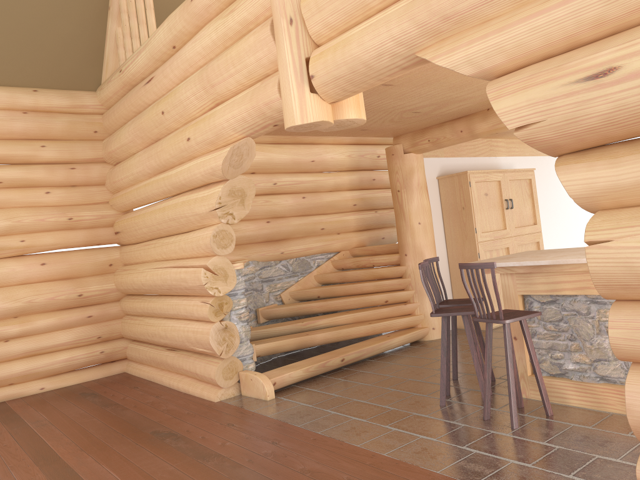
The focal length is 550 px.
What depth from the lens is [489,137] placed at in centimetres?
956

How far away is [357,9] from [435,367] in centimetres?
420

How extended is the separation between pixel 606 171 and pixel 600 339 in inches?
91.0

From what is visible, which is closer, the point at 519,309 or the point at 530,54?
the point at 530,54

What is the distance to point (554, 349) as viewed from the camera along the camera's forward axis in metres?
4.81

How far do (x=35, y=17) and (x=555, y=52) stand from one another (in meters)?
7.26

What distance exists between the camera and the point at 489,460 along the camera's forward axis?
3821 millimetres

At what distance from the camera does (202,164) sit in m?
6.00

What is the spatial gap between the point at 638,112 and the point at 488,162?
23.9 feet

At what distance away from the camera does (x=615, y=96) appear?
253cm

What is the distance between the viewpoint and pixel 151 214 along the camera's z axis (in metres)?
7.37

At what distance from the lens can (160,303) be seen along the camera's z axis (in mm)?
7338

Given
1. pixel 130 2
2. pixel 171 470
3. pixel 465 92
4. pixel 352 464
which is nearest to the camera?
pixel 352 464

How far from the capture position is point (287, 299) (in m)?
8.40

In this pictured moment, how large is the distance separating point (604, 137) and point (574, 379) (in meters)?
2.72

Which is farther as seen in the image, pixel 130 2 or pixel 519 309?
pixel 130 2

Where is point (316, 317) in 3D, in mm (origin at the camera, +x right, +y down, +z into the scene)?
(-49, 1107, 7887)

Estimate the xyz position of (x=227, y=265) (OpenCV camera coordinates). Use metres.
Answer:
(-1.06, 0.30, 6.36)

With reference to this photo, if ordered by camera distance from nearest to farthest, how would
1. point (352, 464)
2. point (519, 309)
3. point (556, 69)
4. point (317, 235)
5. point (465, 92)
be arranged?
1. point (556, 69)
2. point (352, 464)
3. point (519, 309)
4. point (465, 92)
5. point (317, 235)

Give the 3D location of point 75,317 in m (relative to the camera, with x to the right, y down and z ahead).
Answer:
(-3.63, 1.15, 8.22)

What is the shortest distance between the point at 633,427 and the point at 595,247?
2.89 ft

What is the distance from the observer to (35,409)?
22.7 feet

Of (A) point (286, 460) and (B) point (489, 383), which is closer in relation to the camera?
(A) point (286, 460)
